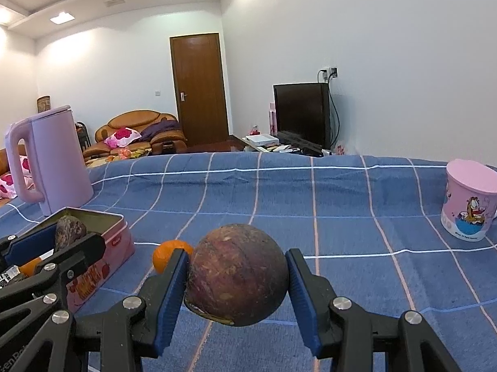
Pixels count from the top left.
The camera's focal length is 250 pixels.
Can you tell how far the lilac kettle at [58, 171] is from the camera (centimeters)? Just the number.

41.3

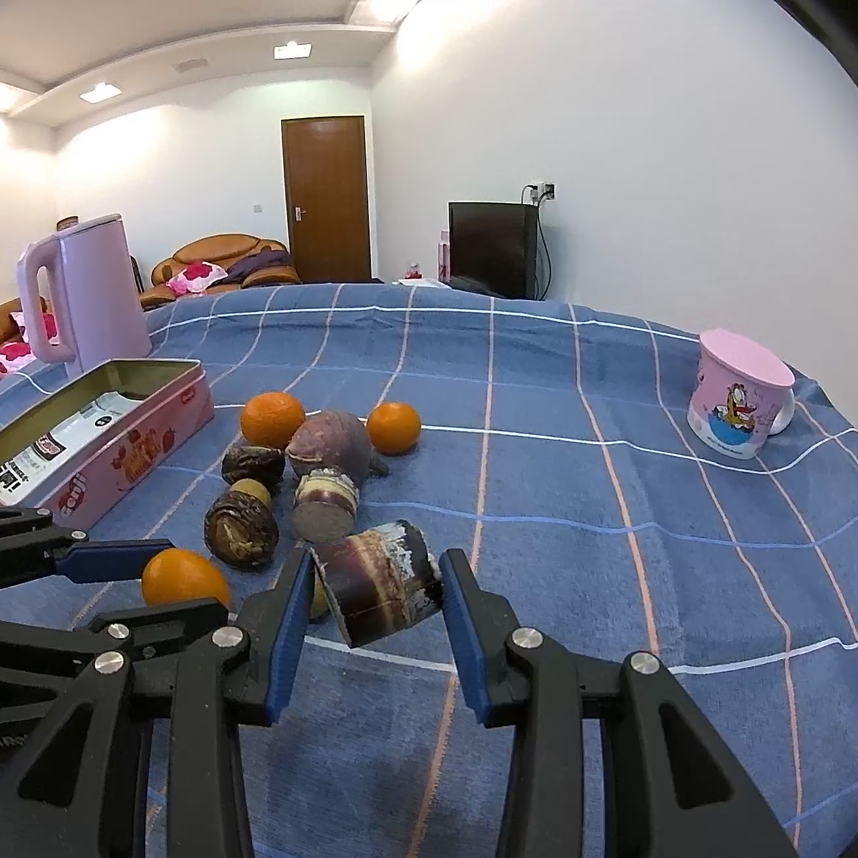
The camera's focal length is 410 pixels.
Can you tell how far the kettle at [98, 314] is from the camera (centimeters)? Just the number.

41.3

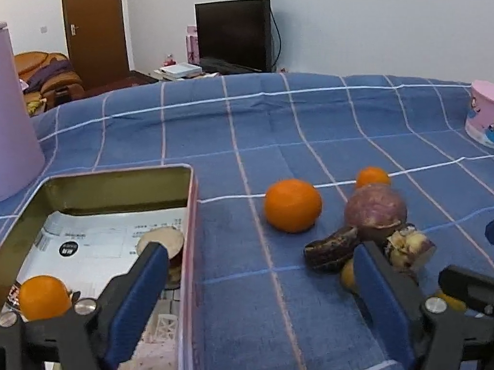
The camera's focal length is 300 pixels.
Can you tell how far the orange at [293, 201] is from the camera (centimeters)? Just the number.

22.3

